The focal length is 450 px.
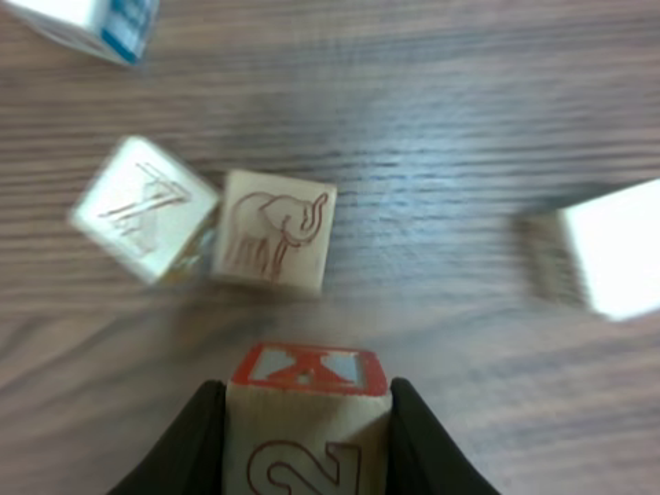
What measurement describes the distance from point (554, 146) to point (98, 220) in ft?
0.482

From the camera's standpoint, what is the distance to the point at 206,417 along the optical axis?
0.076 meters

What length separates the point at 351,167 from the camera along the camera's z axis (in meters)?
0.154

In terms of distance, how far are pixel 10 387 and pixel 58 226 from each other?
63 millimetres

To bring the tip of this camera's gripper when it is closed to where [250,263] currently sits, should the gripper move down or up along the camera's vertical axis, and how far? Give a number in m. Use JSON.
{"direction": "up", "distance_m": 0.030}

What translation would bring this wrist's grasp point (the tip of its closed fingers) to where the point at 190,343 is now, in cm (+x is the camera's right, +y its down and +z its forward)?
(-4.1, 0.0, 6.0)

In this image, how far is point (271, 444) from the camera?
76 millimetres

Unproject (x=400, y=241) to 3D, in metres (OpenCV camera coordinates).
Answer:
(0.024, -0.002, 0.155)

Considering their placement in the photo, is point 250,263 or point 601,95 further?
point 601,95

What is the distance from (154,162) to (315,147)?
2.17 inches

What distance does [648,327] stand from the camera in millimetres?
157

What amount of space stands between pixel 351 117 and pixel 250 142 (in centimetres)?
3.5

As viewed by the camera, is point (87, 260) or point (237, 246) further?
point (87, 260)

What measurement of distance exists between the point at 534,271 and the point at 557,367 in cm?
3.4

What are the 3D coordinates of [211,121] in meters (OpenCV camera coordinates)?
(-0.042, -0.044, 0.152)

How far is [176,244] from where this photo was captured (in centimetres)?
12.3

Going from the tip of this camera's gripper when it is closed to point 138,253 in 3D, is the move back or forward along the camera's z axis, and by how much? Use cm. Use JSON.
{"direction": "forward", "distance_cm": 2.8}

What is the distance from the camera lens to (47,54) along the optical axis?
15.1 cm

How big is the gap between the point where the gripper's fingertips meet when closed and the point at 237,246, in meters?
0.048

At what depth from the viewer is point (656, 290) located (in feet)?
0.414

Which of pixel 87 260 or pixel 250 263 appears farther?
pixel 87 260

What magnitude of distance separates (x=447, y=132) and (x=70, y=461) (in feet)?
0.585

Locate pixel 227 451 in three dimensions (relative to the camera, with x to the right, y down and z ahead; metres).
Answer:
(-0.018, 0.036, 0.078)

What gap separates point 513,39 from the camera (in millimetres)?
154

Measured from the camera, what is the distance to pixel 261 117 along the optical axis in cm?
15.3
